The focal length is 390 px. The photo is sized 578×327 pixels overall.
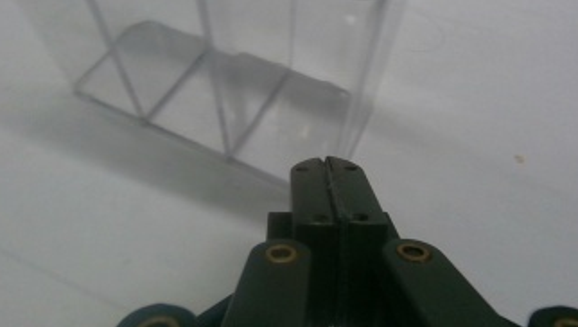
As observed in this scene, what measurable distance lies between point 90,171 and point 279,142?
0.252 feet

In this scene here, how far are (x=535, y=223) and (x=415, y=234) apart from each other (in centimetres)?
4.8

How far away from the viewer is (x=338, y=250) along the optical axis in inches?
3.04

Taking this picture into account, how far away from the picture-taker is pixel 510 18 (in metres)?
0.217

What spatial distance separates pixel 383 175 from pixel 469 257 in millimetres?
44

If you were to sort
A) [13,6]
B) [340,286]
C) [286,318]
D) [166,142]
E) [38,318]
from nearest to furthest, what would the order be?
[286,318]
[340,286]
[38,318]
[166,142]
[13,6]

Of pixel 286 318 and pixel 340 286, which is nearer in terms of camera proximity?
pixel 286 318

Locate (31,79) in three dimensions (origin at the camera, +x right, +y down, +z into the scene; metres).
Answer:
(-0.120, -0.039, 0.181)

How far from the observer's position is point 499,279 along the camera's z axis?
0.136 metres

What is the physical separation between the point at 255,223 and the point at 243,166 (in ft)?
0.086

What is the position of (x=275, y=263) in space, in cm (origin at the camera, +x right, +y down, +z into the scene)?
(-0.2, 1.7, 6.8)

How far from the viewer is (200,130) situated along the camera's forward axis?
0.551 ft

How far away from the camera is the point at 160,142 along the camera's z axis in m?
0.164

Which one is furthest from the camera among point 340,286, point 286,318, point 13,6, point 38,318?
point 13,6

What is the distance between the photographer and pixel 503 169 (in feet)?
0.529

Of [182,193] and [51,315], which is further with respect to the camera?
[182,193]

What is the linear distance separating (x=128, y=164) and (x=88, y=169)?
0.015 m

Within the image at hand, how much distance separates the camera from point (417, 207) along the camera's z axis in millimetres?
151

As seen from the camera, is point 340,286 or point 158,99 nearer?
point 340,286

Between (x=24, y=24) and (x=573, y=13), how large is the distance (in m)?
0.300

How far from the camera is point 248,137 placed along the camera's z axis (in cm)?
16.7

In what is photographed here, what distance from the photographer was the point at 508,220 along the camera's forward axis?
5.85 inches

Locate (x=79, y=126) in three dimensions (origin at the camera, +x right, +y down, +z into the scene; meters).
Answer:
(-0.090, -0.016, 0.167)
